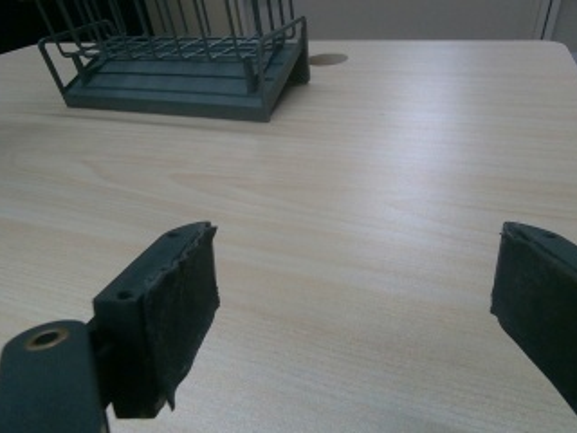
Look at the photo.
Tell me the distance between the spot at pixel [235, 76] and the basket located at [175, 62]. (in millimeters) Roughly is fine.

72 mm

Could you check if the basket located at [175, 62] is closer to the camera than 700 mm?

Yes

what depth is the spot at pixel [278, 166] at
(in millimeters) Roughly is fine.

256 mm

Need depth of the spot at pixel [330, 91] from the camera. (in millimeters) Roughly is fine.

353 mm

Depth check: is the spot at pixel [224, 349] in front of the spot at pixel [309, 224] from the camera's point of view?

Yes

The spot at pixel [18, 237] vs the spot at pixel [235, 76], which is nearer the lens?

The spot at pixel [18, 237]

